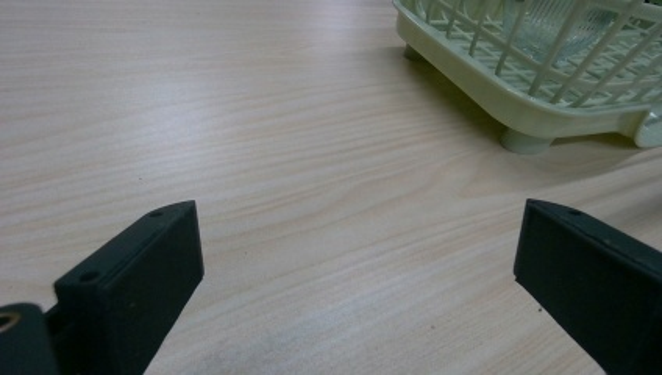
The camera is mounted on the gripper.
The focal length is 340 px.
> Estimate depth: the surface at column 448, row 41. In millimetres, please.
240 mm.
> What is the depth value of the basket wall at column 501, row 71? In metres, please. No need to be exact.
The depth is 0.22 m.
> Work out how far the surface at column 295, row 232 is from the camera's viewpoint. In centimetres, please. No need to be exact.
Close to 17 cm.
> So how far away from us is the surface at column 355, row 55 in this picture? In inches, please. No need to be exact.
The surface at column 355, row 55 sits about 12 in away.
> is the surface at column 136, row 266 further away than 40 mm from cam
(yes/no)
Yes.
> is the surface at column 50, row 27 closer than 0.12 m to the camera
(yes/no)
No.
